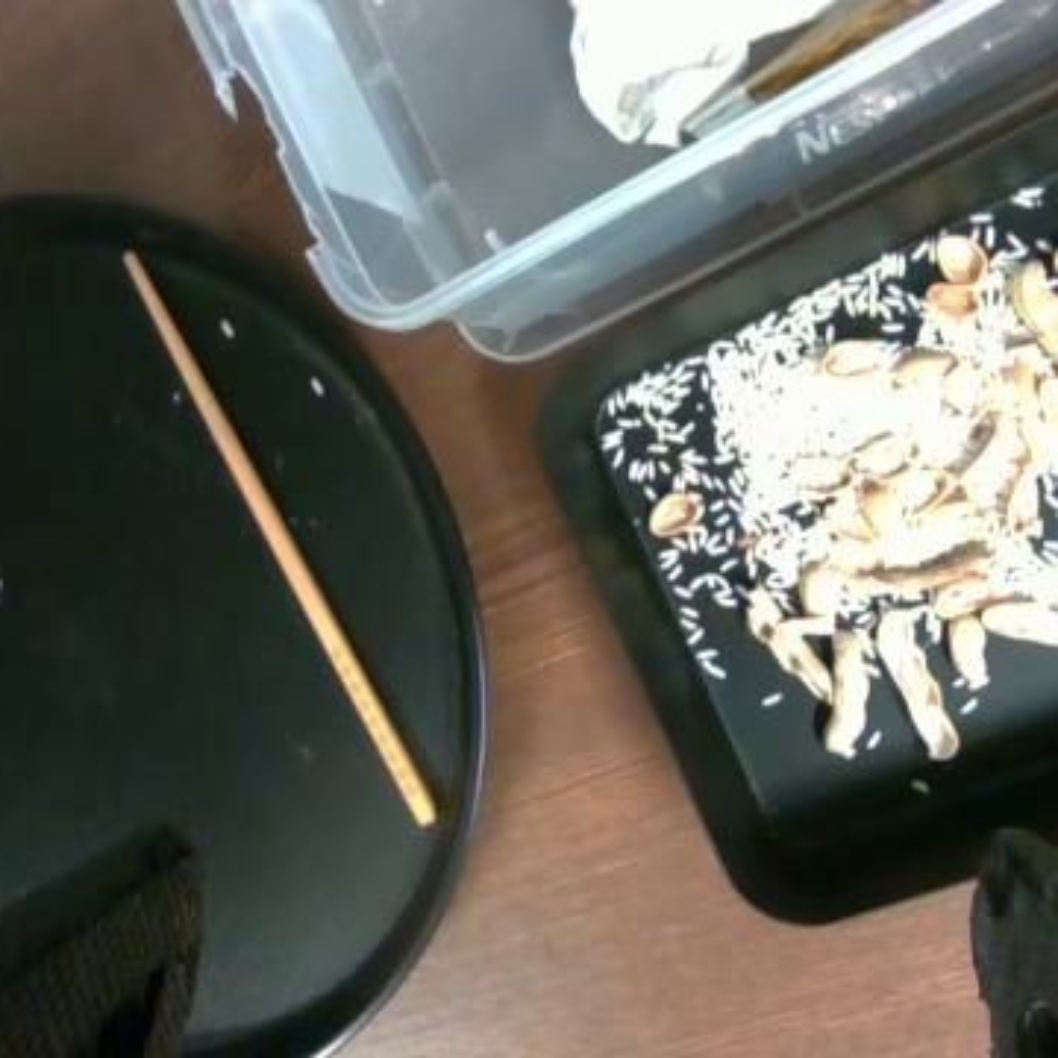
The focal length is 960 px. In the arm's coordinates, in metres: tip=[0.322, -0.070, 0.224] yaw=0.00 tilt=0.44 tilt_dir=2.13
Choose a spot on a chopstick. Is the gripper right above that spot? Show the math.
Chopstick: at (227, 442)
Spot straight below the gripper: (751, 596)
Gap right in the picture ~ -0.194 m
Gap up in the picture ~ 0.051 m
Picture right, in the arm's axes = (cos(yaw), sin(yaw)) = (cos(0.00), sin(0.00)) = (1.000, 0.000)
Picture up, in the arm's axes = (-sin(yaw), cos(yaw)) = (0.000, 1.000)
Move = gap right * picture right + gap up * picture up = -0.194 * (1.000, 0.000) + 0.051 * (0.000, 1.000) = (-0.194, 0.051) m
New position = tip + move = (0.322, -0.070) + (-0.194, 0.051) = (0.128, -0.019) m
Length of the move = sqrt((-0.194)**2 + 0.051**2) = 0.201 m
Lined up (within 0.02 m)? 0.201 >= 0.02, so no
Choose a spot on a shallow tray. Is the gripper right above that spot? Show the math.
Shallow tray: at (841, 833)
Spot straight below the gripper: (751, 596)
Gap right in the picture ~ 0.031 m
Gap up in the picture ~ -0.078 m
Picture right, in the arm's axes = (cos(yaw), sin(yaw)) = (cos(0.00), sin(0.00)) = (1.000, 0.000)
Picture up, in the arm's axes = (-sin(yaw), cos(yaw)) = (0.000, 1.000)
Move = gap right * picture right + gap up * picture up = 0.031 * (1.000, 0.000) + (-0.078) * (0.000, 1.000) = (0.031, -0.078) m
New position = tip + move = (0.322, -0.070) + (0.031, -0.078) = (0.353, -0.148) m
Length of the move = sqrt(0.031**2 + (-0.078)**2) = 0.084 m
Lined up (within 0.02 m)? 0.084 >= 0.02, so no
